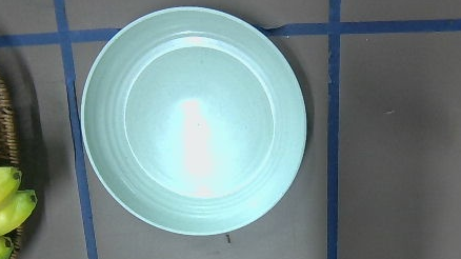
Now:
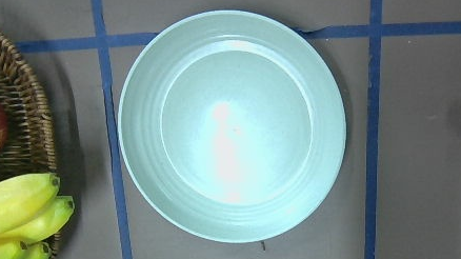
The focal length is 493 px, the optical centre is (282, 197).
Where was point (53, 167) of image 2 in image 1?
[15, 162]
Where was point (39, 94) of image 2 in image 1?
[0, 88]
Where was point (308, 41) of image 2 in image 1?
[269, 38]
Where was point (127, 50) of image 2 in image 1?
[90, 45]
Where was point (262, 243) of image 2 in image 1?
[227, 236]
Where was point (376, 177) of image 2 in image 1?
[337, 170]
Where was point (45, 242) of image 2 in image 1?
[7, 237]
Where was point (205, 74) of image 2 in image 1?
[169, 69]
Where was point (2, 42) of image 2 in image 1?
out of view
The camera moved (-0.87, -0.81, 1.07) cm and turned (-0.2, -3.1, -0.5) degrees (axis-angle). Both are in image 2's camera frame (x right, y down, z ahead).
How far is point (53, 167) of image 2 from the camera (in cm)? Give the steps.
In image 1: (15, 162)
Lens distortion: small
Without the rotation = (15, 162) rotated by (0.2, 3.1, 0.5) degrees = (49, 159)
Disparity in y = 159 - 167 = -8 px, too small to triangulate
Estimated depth ≈ 43.0 cm
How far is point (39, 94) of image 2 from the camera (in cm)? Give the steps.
In image 1: (0, 88)
Lens distortion: small
Without the rotation = (0, 88) rotated by (0.2, 3.1, 0.5) degrees = (35, 87)
Disparity in y = 87 - 94 = -7 px, too small to triangulate
Estimated depth ≈ 41.0 cm
